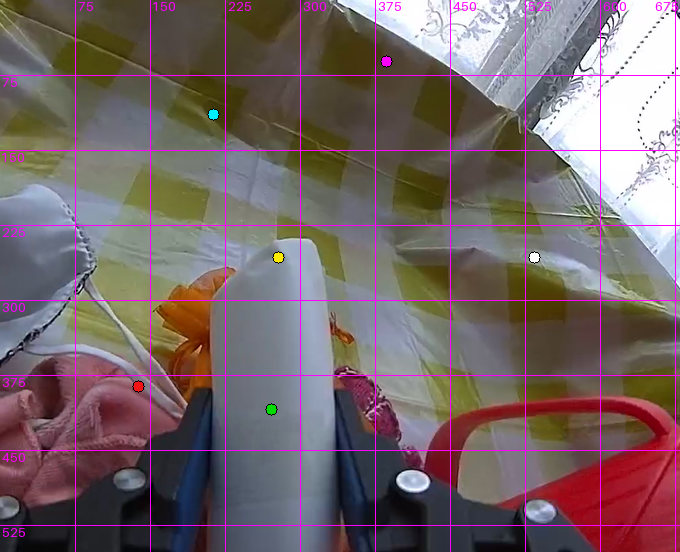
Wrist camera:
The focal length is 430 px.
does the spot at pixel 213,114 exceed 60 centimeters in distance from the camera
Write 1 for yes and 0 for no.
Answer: 0
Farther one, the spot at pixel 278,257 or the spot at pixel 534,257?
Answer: My answer is the spot at pixel 534,257.
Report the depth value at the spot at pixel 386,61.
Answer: I'd estimate 40.6 centimeters.
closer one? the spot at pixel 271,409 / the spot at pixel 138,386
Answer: The spot at pixel 271,409, it seems.
